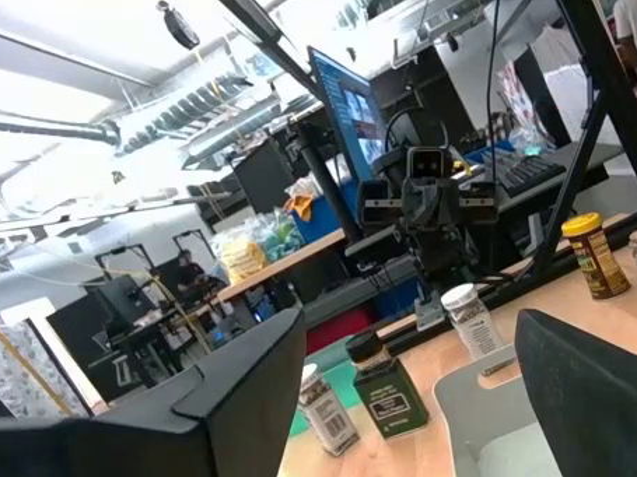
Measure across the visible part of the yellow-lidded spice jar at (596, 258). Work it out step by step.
Real span ≈ 11.1 cm
Opposite edges: (578, 215), (612, 295)
Span in the image = √((612 - 578)² + (295 - 215)²) = 87 px
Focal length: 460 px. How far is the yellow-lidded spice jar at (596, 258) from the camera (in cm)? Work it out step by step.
Distance from the camera = focal length × real span / span in the image = 460 × 11.1 / 87 = 58.7 cm
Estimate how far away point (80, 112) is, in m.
4.39
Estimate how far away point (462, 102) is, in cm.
514.7
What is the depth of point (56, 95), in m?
3.97
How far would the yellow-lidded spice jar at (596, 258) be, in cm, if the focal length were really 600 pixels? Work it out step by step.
Distance from the camera = focal length × real span / span in the image = 600 × 11.1 / 87 = 76.6 cm
